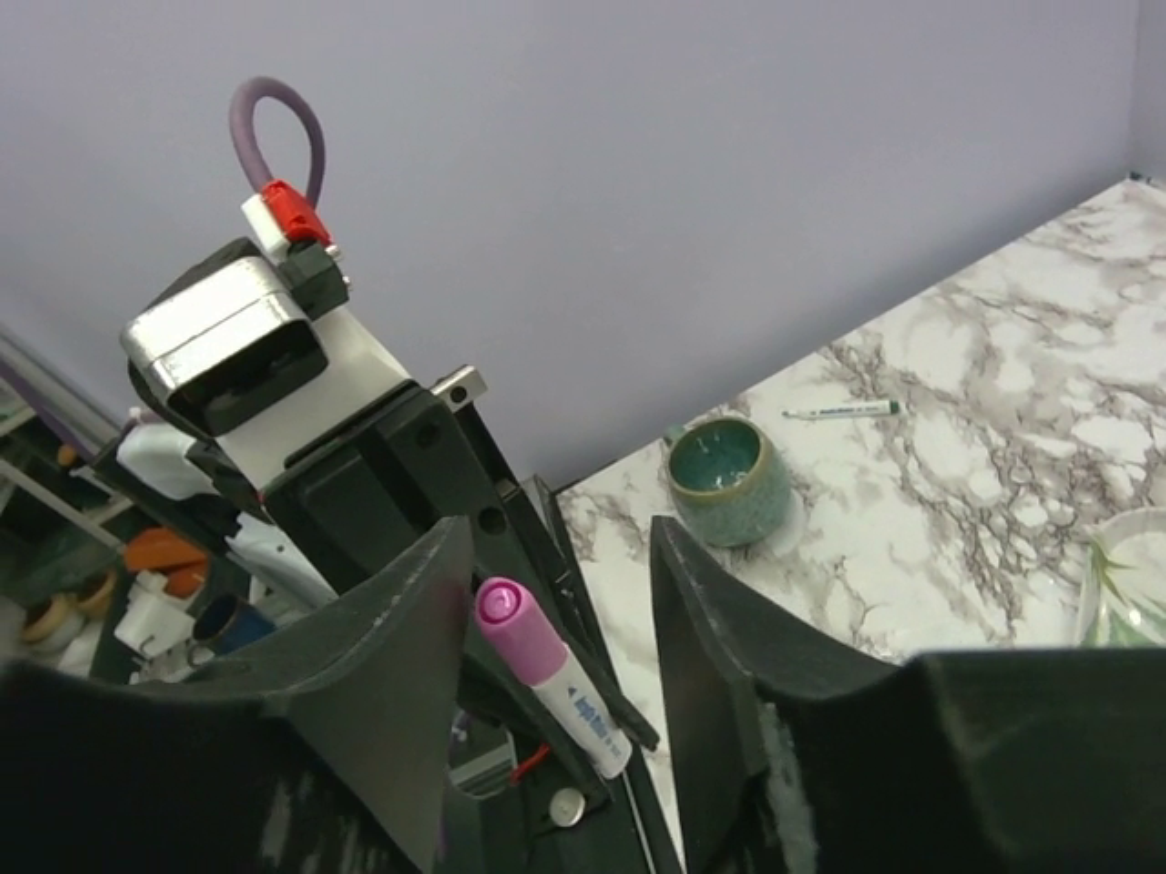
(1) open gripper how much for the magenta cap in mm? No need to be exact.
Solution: 12
